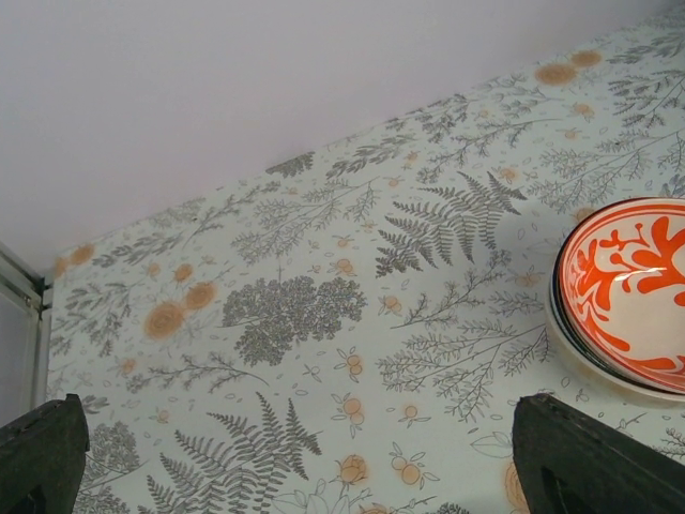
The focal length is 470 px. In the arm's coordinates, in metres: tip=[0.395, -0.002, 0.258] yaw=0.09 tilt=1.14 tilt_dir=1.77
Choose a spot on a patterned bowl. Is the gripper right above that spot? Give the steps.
Patterned bowl: at (647, 278)
Where the gripper would land: below the picture
Offset right in the picture ≈ 0.183 m
Offset up in the picture ≈ 0.140 m
Picture right, in the arm's axes = (cos(yaw), sin(yaw)) = (cos(0.09), sin(0.09)) = (0.996, 0.090)
Picture up, in the arm's axes = (-sin(yaw), cos(yaw)) = (-0.090, 0.996)
Move = offset right × picture right + offset up × picture up = 0.183 × (0.996, 0.090) + 0.140 × (-0.090, 0.996) = (0.170, 0.156) m
Target = tip + move = (0.395, -0.002) + (0.170, 0.156) = (0.565, 0.154) m
Distance to move = √(0.170² + 0.156²) = 0.231 m
Lined up (within 0.02 m)? 0.231 ≥ 0.02, so no
